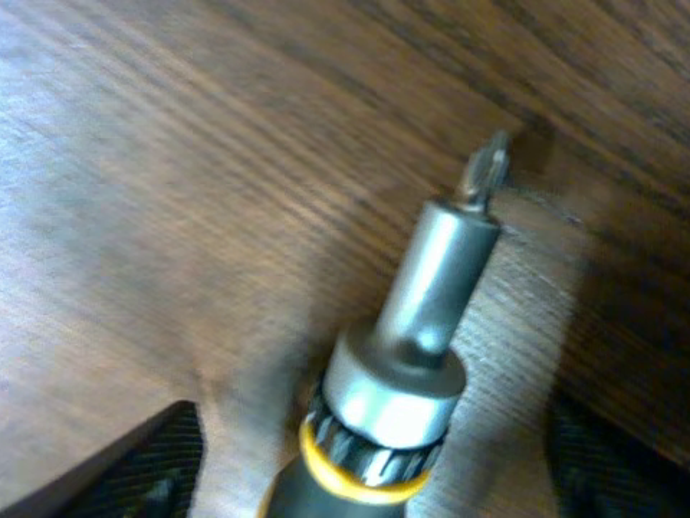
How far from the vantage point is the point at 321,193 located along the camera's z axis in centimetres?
8.2

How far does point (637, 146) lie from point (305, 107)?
5.5 cm

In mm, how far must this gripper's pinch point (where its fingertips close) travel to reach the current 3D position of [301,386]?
18

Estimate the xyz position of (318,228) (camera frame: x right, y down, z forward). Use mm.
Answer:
(-5, -6, 85)

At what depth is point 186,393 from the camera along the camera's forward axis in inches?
4.18

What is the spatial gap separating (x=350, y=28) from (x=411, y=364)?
0.052 m

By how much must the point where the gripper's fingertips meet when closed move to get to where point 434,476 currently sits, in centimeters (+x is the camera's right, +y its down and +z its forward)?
(1.6, 1.8, 1.5)

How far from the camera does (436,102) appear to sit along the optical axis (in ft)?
0.240

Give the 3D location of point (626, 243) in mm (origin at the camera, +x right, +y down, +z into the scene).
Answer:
(50, -3, 80)

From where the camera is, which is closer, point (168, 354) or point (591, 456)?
point (591, 456)

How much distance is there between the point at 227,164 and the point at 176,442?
0.166 feet

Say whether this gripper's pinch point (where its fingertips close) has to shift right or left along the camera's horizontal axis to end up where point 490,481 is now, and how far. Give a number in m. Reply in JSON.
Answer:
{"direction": "right", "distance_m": 0.030}

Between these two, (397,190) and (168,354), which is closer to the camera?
(397,190)

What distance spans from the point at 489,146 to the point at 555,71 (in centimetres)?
1.6

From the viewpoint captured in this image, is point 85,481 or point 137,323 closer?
point 85,481

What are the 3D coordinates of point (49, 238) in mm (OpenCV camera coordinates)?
(-55, -4, 91)

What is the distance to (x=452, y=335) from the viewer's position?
0.074 meters

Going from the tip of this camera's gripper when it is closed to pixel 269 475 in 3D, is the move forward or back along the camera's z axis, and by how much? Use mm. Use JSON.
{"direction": "forward", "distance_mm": 21}

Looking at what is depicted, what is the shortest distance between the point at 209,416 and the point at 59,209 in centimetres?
5.4

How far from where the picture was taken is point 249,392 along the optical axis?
104 millimetres

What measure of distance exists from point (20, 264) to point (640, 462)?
4.45 inches

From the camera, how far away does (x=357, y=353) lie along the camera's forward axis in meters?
0.074

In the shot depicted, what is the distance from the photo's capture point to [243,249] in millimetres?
88

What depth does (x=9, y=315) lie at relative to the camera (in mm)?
100

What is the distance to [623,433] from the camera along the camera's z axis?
0.235 feet
